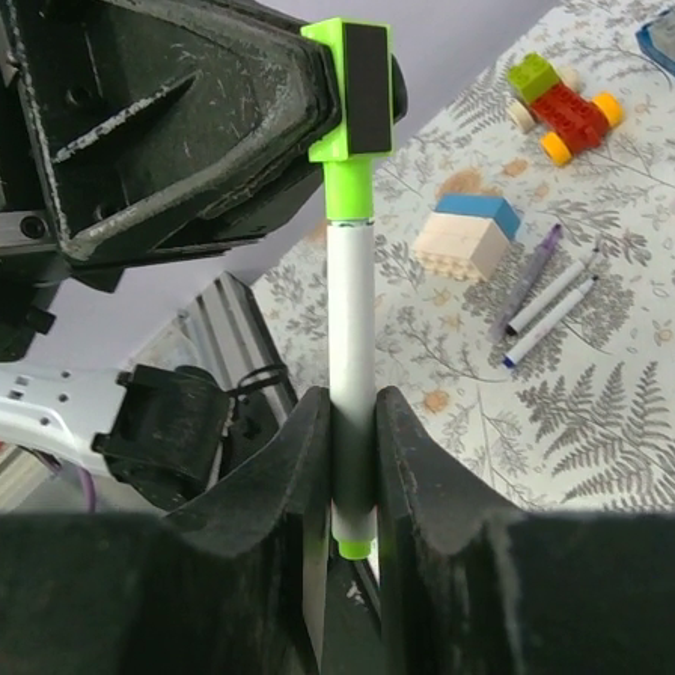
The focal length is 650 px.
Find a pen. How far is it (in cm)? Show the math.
Pixel: (549, 244)
Edge pixels: (492, 341), (559, 224)
Apparent span = sqrt((559 - 492)^2 + (341 - 224)^2) = 135 px
Real span ≈ 10.3 cm
Depth = focal length * real span / apparent span = 650 * 10.3 / 135 = 49.6 cm
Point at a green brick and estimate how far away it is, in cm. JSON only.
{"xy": [531, 76], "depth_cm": 53.4}
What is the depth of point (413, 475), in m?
0.091
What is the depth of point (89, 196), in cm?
15.7
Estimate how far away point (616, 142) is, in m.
0.504
